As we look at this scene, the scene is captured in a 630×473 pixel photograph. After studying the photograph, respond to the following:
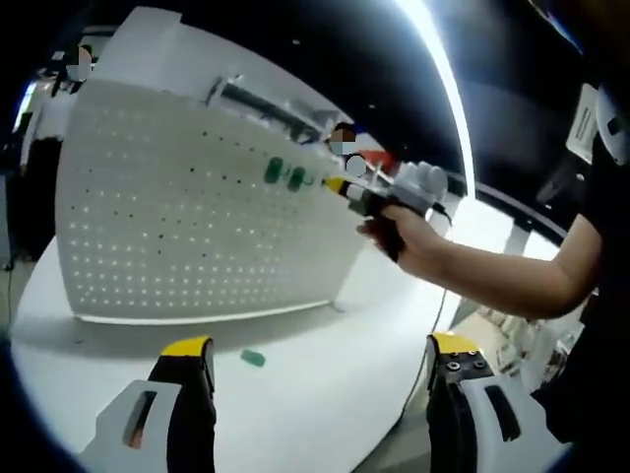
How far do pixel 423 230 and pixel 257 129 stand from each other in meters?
0.273

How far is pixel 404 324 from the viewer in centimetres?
67.6

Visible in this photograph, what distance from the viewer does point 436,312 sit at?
2.959 feet

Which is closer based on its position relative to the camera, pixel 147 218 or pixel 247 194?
pixel 147 218

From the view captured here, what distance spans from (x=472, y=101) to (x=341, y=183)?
9.426 feet

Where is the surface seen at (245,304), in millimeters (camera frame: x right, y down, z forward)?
(-154, 135, 415)

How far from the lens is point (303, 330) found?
1.546ft

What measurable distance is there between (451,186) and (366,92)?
359.6 centimetres

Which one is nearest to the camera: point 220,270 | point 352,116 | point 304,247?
point 220,270

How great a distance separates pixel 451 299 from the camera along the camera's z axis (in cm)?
125.0

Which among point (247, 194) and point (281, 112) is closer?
point (247, 194)

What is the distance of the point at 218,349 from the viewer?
12.32 inches

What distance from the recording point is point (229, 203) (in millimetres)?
299

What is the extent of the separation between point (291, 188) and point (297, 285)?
0.243 meters

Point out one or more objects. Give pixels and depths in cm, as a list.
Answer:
- pegboard (177, 227): 25.6 cm
- table (325, 384): 33.0 cm

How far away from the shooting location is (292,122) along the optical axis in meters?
2.562

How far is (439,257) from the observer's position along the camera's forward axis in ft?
0.734

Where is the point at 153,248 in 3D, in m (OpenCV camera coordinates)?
(-0.244, 0.012, 0.239)
